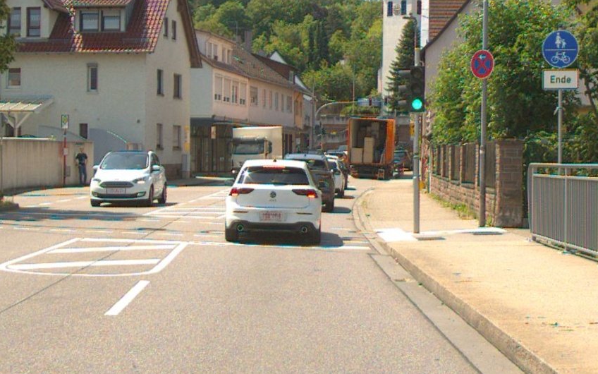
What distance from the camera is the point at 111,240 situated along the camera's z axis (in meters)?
19.8

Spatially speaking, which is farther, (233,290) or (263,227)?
(263,227)

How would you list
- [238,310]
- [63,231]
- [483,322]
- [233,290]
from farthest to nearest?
[63,231]
[233,290]
[238,310]
[483,322]

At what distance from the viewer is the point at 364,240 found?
21.4 meters

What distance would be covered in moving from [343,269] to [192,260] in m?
2.32

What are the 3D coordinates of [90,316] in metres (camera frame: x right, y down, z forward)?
(-1.96, 1.16, 10.76)

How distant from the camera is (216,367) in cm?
842

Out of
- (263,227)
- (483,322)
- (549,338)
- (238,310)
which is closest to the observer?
(549,338)

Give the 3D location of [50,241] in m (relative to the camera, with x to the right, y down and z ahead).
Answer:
(-4.20, 0.88, 19.28)

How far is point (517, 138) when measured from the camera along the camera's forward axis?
23.9 meters

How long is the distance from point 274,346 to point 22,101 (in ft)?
183

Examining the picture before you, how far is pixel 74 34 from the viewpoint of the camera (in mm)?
63053

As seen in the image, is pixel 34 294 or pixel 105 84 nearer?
pixel 34 294

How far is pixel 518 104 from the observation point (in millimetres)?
25153

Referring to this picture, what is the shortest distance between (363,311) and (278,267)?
4617 millimetres

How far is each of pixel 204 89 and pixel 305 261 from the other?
193 feet

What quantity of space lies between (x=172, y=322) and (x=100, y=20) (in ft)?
177

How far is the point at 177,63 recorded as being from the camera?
222ft

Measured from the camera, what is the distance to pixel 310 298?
41.1ft

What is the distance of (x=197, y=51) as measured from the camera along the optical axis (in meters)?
70.3

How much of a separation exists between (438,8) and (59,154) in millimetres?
35864

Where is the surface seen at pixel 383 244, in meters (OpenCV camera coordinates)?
(1.54, 0.99, 20.78)
